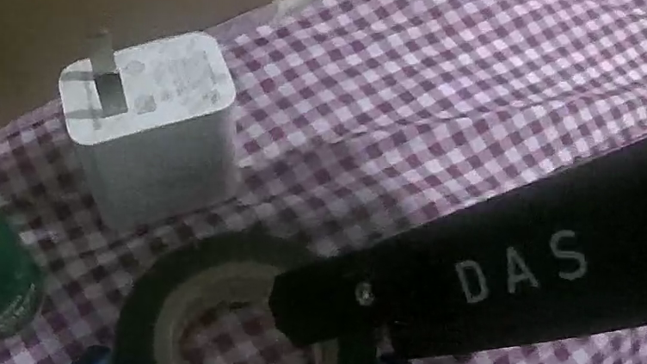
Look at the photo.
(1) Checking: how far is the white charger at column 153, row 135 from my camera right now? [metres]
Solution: Seen from the camera, the white charger at column 153, row 135 lies at a depth of 0.147m.
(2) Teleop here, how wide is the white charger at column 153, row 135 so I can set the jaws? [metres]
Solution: The width of the white charger at column 153, row 135 is 0.039m.
